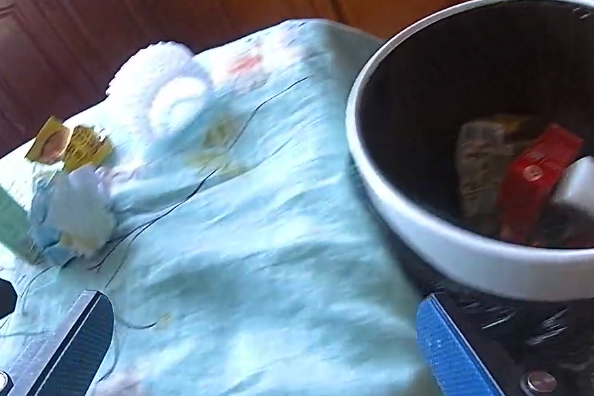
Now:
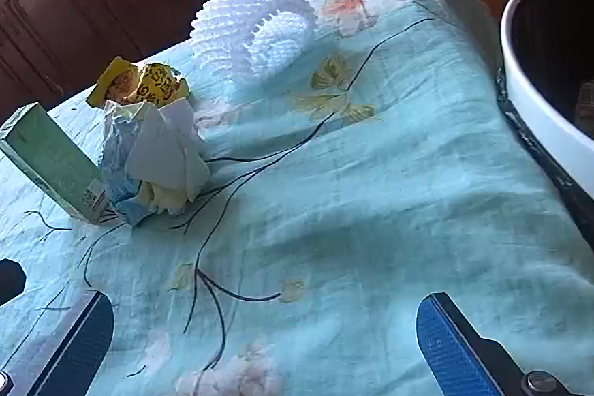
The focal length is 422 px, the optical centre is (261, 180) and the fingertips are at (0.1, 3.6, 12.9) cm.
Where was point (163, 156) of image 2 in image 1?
[75, 212]
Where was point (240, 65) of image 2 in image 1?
[144, 128]
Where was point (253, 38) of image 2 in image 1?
[155, 103]
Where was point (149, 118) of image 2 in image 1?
[61, 182]
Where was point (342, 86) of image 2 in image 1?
[227, 145]
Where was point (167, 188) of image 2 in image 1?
[82, 237]
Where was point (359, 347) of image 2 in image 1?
[202, 366]
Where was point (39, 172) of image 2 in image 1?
out of view
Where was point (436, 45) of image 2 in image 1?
[308, 104]
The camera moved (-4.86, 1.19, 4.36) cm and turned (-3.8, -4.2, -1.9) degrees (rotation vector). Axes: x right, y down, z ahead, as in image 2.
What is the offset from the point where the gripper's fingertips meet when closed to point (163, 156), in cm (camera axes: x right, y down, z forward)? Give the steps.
In image 1: (75, 212)
Lens distortion: too large to triangulate
Estimated depth: about 20.8 cm
Right of the camera = (x - centre x) * depth / focal length = (163 - 261) * 20.8 / 422 = -4.8 cm
Down from the camera = (y - centre y) * depth / focal length = (156 - 180) * 20.8 / 422 = -1.2 cm
Offset = (right, down, depth) - fingertips = (-4.8, -1.2, 20.8) - (0.1, 3.6, 12.9) = (-4.9, -4.8, 7.9) cm
Would closing now pinch that exact spot? no
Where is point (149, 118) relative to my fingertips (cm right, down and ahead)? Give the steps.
In image 1: (61, 182)
Lens distortion: too large to triangulate
Estimated depth: about 19.9 cm
Right of the camera: about -5.5 cm
Down from the camera: about -3.0 cm
Offset = (right, down, depth) - fingertips = (-5.5, -3.0, 19.9) - (0.1, 3.6, 12.9) = (-5.6, -6.6, 7.0) cm
Would closing now pinch that exact spot? no
